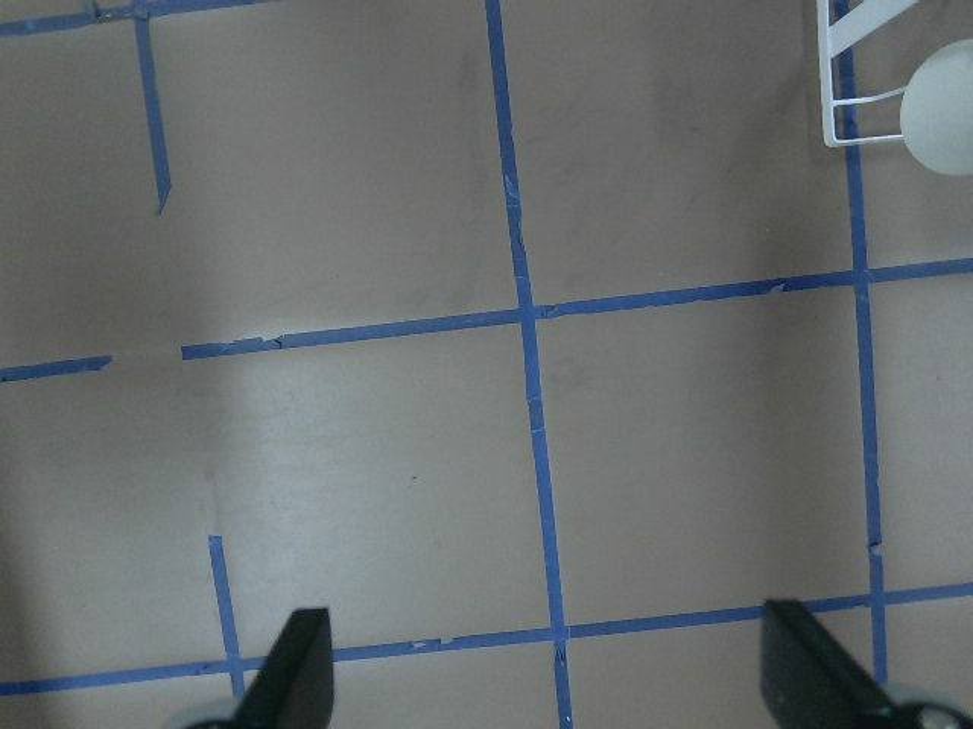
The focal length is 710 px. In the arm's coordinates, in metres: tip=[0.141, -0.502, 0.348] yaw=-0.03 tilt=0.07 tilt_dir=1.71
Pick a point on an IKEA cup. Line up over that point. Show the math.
IKEA cup: at (941, 99)
Spot straight below the gripper: (514, 426)
Offset right in the picture ≈ 0.233 m
Offset up in the picture ≈ 0.189 m
Picture right, in the arm's axes = (cos(yaw), sin(yaw)) = (cos(-0.03), sin(-0.03)) = (1.000, -0.030)
Picture up, in the arm's axes = (-sin(yaw), cos(yaw)) = (0.030, 1.000)
Move = offset right × picture right + offset up × picture up = 0.233 × (1.000, -0.030) + 0.189 × (0.030, 1.000) = (0.239, 0.182) m
Target = tip + move = (0.141, -0.502) + (0.239, 0.182) = (0.380, -0.320) m
Length of the move = √(0.239² + 0.182²) = 0.300 m
Lined up before moving (within 0.02 m)? 0.300 ≥ 0.02, so no
